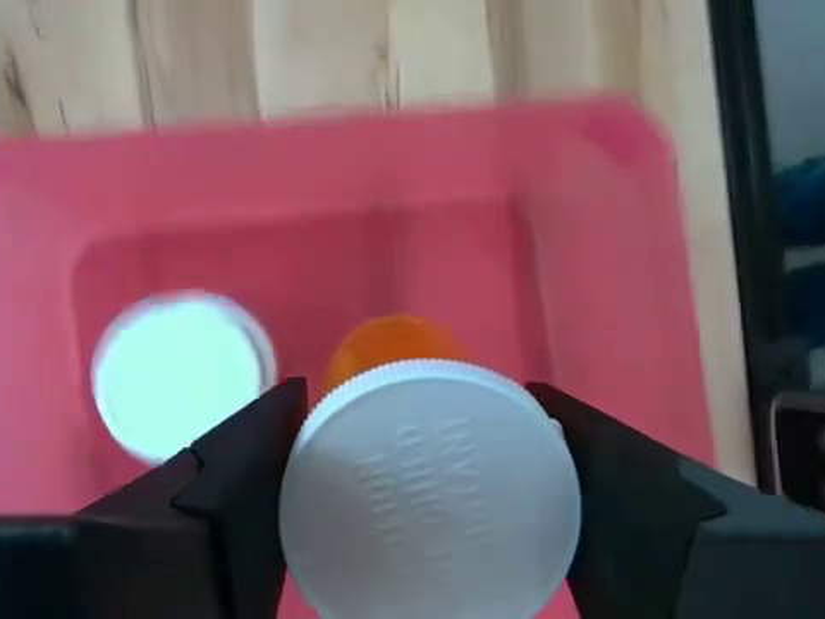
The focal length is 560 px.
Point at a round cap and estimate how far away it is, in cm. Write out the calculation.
Position in the image: (428, 508)
Endpoints: (282, 489), (578, 489)
Size in pixels = 578 − 282 = 296 px
Physical size ≈ 4.1 cm
Distance from the camera = focal length × physical size / size in pixels = 560 × 4.1 / 296 = 7.8 cm
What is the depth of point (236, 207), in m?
0.190
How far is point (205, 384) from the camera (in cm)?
12.0
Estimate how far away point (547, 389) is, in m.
0.103
